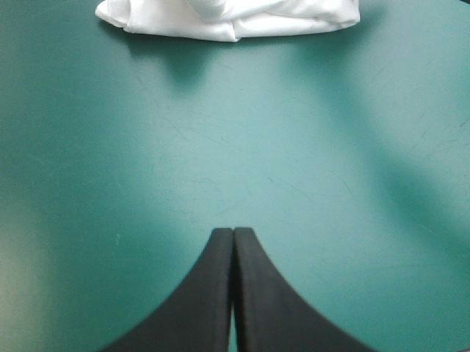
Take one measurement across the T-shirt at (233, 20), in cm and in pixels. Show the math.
True span ≈ 26.4 cm
Edge pixels: (103, 20), (359, 20)
Span in the image = 359 − 103 = 256 px
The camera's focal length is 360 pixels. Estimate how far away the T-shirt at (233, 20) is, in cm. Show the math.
Distance from the camera = focal length × true span / span in the image = 360 × 26.4 / 256 = 37.1 cm
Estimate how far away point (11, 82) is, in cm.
32.4
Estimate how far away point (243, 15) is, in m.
0.370
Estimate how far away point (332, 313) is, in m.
0.337
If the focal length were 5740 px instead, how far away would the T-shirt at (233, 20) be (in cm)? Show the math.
Distance from the camera = focal length × true span / span in the image = 5740 × 26.4 / 256 = 591.9 cm
